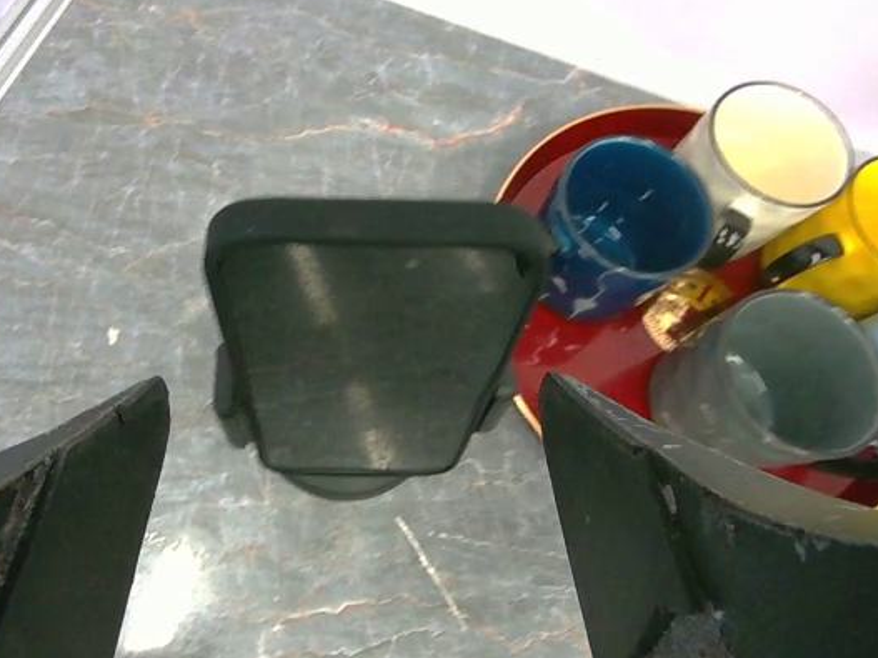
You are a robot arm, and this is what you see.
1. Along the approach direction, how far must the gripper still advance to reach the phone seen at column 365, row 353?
Close to 0.021 m.
